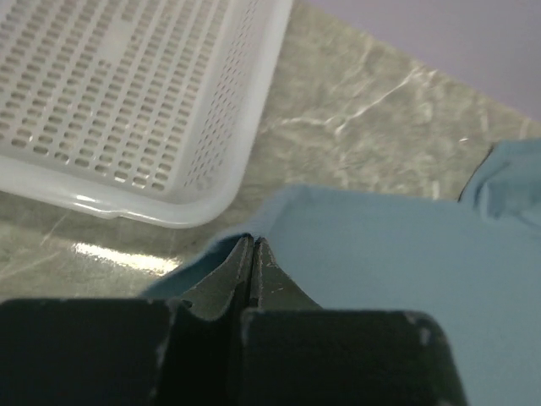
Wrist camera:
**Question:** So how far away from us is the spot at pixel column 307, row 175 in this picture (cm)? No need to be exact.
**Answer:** The depth is 35 centimetres.

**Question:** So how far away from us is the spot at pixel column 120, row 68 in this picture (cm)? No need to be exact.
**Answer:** The depth is 30 centimetres.

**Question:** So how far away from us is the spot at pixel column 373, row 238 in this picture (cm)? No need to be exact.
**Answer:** The depth is 35 centimetres.

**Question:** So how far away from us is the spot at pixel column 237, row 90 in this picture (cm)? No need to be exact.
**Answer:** The depth is 26 centimetres.

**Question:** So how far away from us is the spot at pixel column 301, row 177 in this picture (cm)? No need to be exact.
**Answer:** The depth is 34 centimetres.

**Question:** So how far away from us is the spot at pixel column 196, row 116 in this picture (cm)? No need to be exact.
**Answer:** The depth is 31 centimetres.

